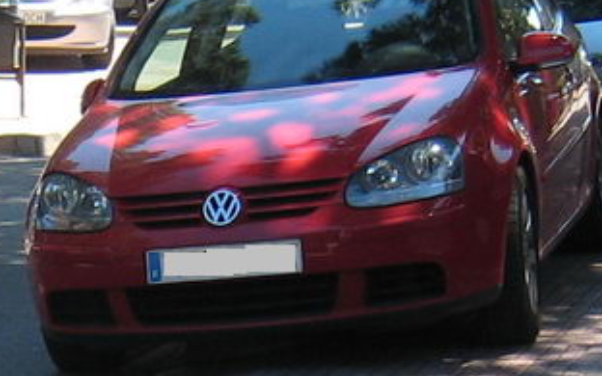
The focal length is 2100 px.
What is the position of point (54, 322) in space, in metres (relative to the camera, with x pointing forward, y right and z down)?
(7.88, -0.92, 0.51)

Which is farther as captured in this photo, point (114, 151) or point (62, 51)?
point (62, 51)

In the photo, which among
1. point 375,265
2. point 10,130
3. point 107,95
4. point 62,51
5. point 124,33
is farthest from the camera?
point 124,33

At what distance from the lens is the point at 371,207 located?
24.5 feet

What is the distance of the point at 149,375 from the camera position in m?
8.32

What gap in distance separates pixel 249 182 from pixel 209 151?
0.25m

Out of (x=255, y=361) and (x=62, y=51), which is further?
(x=62, y=51)

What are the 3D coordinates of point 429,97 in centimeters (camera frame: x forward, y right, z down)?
(797, 49, -34)

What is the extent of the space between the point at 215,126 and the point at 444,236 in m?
0.99

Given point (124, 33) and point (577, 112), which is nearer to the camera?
point (577, 112)

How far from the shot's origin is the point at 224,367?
8.19m

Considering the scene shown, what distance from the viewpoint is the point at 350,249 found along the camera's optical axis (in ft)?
24.4

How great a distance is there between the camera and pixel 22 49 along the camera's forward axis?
16837mm

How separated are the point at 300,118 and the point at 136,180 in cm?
68

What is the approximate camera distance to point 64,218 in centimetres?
774

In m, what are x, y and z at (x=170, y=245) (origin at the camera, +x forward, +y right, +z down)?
(7.49, -0.46, 0.21)

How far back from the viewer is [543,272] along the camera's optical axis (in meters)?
9.99

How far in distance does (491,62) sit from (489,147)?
0.71 meters

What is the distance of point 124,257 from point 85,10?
14.4 m

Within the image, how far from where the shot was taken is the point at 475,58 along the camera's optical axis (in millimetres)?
8448

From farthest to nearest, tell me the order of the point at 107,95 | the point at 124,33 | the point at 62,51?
1. the point at 124,33
2. the point at 62,51
3. the point at 107,95

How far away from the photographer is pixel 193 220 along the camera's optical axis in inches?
295

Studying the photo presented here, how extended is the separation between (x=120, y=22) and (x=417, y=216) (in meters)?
21.1
